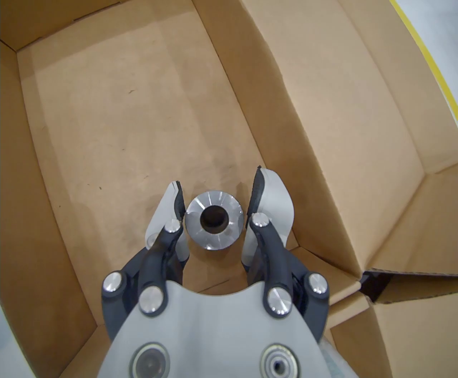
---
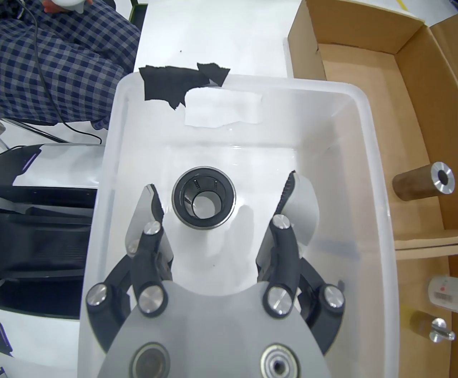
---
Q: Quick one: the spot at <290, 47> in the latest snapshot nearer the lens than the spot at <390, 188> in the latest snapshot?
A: No.
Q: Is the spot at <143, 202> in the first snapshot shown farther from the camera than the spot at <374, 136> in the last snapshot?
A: Yes.
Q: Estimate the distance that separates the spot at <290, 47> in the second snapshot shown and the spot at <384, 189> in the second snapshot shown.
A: About 26.1 cm.
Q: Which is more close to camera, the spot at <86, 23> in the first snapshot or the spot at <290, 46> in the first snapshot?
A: The spot at <290, 46> in the first snapshot.
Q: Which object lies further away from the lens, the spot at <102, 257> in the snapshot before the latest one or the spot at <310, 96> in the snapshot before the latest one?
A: The spot at <102, 257> in the snapshot before the latest one.
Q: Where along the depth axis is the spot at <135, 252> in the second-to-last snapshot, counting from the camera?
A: About 15.5 cm.
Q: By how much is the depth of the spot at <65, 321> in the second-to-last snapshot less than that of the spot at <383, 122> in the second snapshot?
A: 11.3 cm.
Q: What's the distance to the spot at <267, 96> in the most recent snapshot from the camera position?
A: About 14.1 cm.
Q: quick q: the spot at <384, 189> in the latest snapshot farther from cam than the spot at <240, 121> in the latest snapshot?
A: No.
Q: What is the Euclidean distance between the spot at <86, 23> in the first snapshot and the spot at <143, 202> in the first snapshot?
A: About 20.3 cm.
